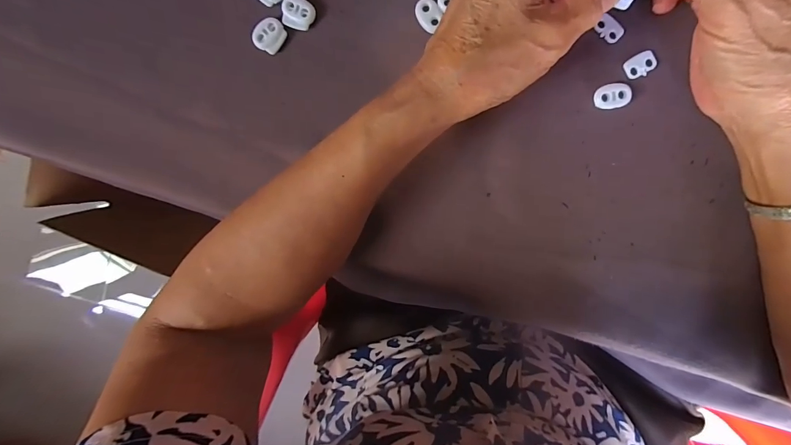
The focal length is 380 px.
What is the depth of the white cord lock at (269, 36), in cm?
25.4
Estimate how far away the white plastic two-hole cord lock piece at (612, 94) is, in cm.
24.4
